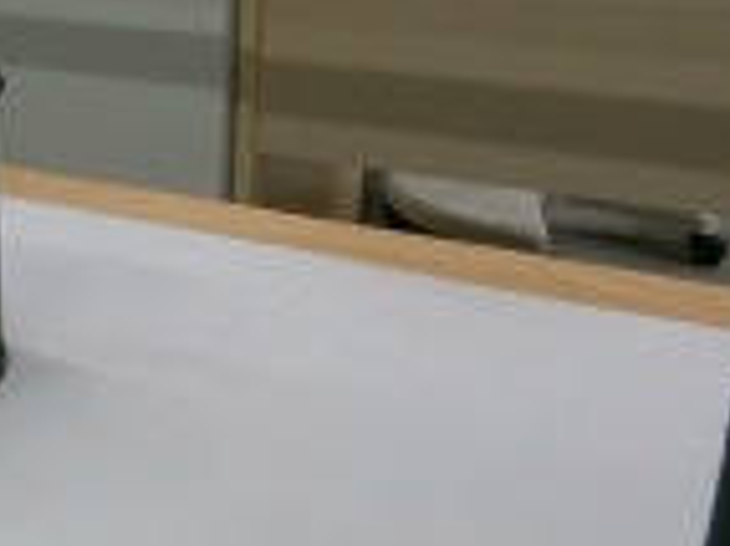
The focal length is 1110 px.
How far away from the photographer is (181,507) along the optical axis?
292mm

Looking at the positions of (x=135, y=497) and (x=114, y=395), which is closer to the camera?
(x=135, y=497)

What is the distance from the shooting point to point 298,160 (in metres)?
1.755

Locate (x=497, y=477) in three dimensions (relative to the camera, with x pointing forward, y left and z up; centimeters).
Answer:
(32.4, -3.5, -5.7)

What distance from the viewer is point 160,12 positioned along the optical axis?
4.940ft

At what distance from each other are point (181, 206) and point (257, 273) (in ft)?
0.443

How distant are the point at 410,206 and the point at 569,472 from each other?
1.743 metres

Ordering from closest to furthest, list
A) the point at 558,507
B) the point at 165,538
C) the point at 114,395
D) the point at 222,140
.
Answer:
the point at 165,538, the point at 558,507, the point at 114,395, the point at 222,140

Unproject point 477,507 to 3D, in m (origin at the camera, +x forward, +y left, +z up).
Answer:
(0.308, -0.028, -0.063)

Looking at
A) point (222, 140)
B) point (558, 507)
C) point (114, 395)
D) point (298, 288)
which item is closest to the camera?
point (558, 507)

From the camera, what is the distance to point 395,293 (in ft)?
1.452

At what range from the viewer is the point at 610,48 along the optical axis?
143.1cm

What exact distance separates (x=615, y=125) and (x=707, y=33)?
14.0 cm

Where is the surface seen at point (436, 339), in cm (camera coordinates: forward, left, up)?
(40.6, -2.3, -2.4)

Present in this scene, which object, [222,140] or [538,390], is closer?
[538,390]

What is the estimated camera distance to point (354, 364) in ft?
1.251

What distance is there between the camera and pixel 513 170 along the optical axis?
1.530 metres

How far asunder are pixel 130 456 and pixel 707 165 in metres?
1.240

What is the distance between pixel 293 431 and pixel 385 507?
1.78 inches

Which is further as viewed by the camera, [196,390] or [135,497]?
[196,390]

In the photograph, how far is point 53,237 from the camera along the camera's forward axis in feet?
1.541

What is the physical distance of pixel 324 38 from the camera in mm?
1523

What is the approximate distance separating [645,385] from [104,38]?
4.224ft
